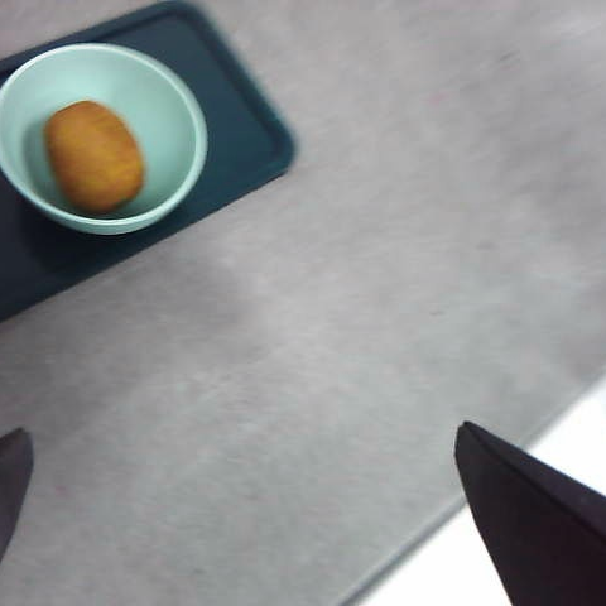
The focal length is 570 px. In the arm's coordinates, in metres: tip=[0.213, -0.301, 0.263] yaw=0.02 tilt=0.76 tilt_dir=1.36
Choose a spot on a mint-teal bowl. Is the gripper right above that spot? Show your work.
Mint-teal bowl: pixel (115, 76)
Going straight down, the gripper lands at: (166, 500)
Gap right in the image ≈ -0.049 m
Gap up in the image ≈ 0.260 m
Image right, in the arm's axes = (cos(yaw), sin(yaw)) = (cos(0.02), sin(0.02)) = (1.000, 0.020)
Image up, in the arm's axes = (-sin(yaw), cos(yaw)) = (-0.020, 1.000)
Move = gap right × image right + gap up × image up = -0.049 × (1.000, 0.020) + 0.260 × (-0.020, 1.000) = (-0.054, 0.259) m
Target = tip + move = (0.213, -0.301) + (-0.054, 0.259) = (0.159, -0.042) m
Distance to move = √((-0.054)² + 0.259²) = 0.265 m
Lined up (within 0.02 m)? 0.265 ≥ 0.02, so no
